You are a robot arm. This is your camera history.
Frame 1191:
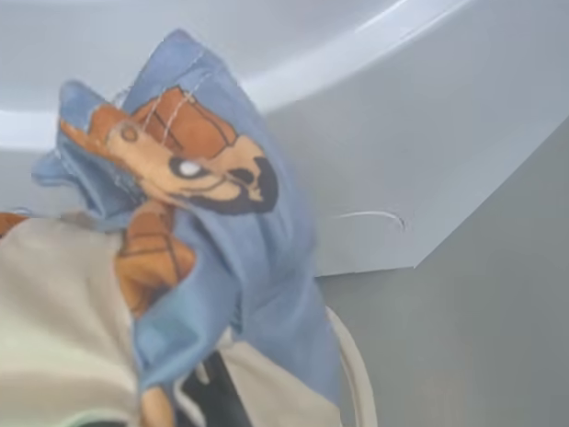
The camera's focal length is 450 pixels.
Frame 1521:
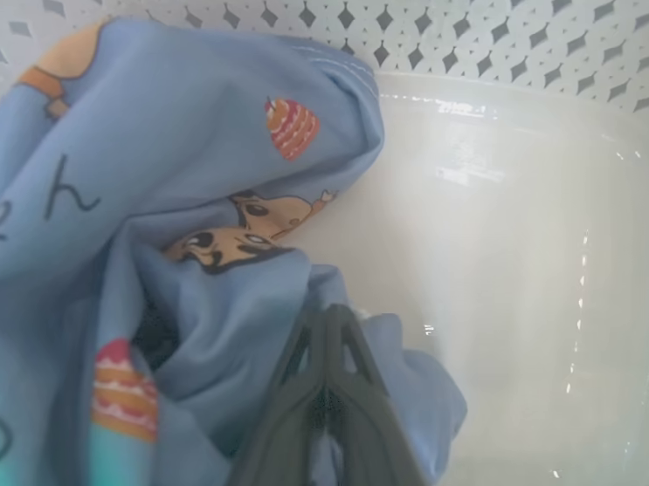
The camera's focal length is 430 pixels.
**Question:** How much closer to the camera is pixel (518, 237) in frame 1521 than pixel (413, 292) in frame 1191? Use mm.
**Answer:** 315 mm

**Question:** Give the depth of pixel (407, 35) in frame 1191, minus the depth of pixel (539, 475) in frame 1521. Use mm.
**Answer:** 79 mm

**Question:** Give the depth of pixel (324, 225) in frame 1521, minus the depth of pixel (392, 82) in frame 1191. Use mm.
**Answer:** -92 mm

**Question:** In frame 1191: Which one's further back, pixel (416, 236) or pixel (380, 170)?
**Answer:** pixel (416, 236)

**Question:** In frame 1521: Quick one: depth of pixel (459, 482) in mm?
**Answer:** 161 mm

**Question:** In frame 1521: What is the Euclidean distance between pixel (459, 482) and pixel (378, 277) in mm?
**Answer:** 85 mm

